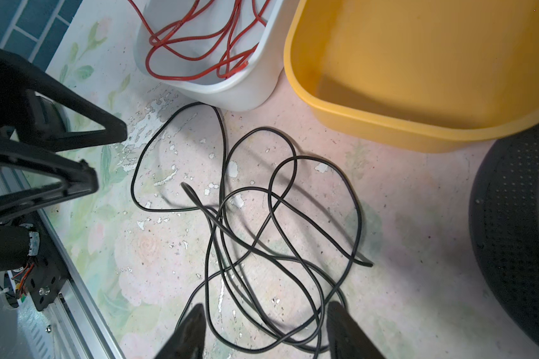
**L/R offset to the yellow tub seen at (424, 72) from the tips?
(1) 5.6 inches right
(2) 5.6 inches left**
1

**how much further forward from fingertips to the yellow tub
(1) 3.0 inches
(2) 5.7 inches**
2

